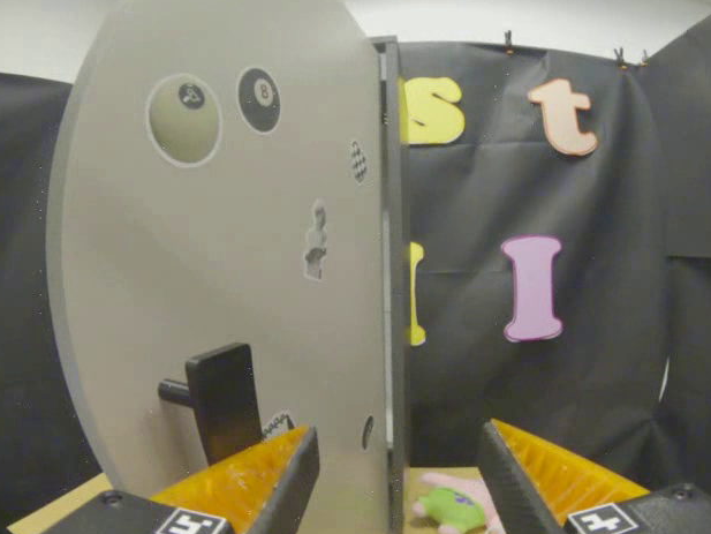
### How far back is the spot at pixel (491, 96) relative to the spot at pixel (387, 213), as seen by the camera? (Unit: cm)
47.8 cm more distance.

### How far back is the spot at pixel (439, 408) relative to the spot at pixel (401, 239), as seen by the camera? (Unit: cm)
50.8 cm more distance.

